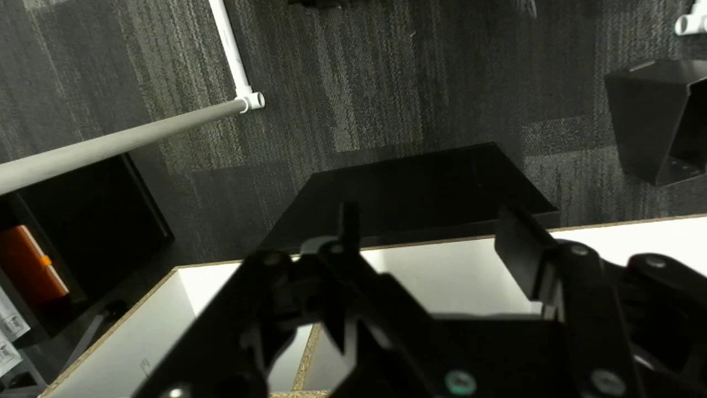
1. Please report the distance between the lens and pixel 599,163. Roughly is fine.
1.05 m.
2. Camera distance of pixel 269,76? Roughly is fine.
1.09 m.
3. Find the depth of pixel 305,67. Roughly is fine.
1.07 m.
